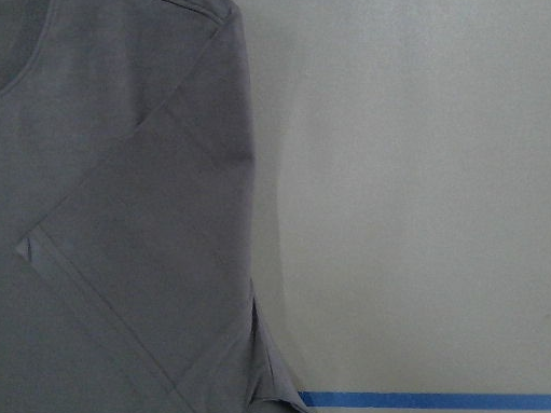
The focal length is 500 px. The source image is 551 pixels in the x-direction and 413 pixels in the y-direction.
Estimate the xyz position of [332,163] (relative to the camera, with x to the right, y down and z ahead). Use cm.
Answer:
(3.5, -2.7, 30.7)

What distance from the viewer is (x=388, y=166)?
30.4 cm

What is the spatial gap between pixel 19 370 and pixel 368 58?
30.3 centimetres

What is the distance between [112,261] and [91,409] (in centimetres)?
9.9

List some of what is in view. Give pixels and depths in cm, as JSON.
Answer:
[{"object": "chest", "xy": [43, 359], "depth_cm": 33.5}]

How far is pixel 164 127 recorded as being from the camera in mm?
316

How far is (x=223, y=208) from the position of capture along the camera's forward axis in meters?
0.315

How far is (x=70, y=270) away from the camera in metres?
0.328

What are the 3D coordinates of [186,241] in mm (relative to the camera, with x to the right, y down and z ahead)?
(-57, 22, 318)

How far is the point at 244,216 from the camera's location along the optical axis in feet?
1.032

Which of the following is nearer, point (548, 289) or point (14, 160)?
point (548, 289)

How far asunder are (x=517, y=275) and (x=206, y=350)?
196 millimetres

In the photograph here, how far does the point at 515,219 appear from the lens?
0.976 ft

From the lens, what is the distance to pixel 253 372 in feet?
1.044

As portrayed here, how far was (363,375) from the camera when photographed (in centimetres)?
31.3

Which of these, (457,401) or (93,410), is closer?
(457,401)

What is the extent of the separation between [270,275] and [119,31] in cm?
18.3
